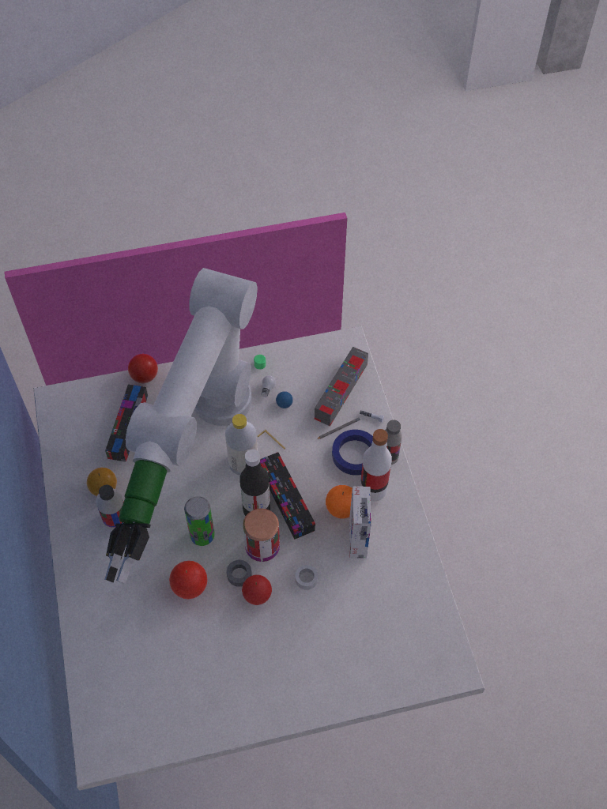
Prompt: Is the bottle at (377, 466) more than 20 feet from where the picture was taken?
Response: no

Prompt: From this vantage point, how far off is the box at (122, 422)? Measure in feet. Tell me briefly.
Response: Roughly 7.4 feet.

Prompt: In terms of distance to the camera, which is greater: the spot at (179, 581) or the spot at (549, 651)? Tell me briefly.
Response: The spot at (549, 651), I'd say.

Prompt: what depth is the spot at (210, 293) at
Measure in feet. Tell me briefly.
Response: Estimated at 6.7 feet.

Prompt: How far away from the viewer does the spot at (354, 529) sit? Measure in feet. Tell me briefly.
Response: Close to 6.6 feet.

Prompt: Find the distance between the spot at (207, 374) and the camera. Measure in feet. Tell me briefly.
Response: 6.8 feet, roughly.

Prompt: What's the camera's distance to the spot at (278, 543)? Measure in feet. Tell me briefly.
Response: Maybe 6.9 feet.

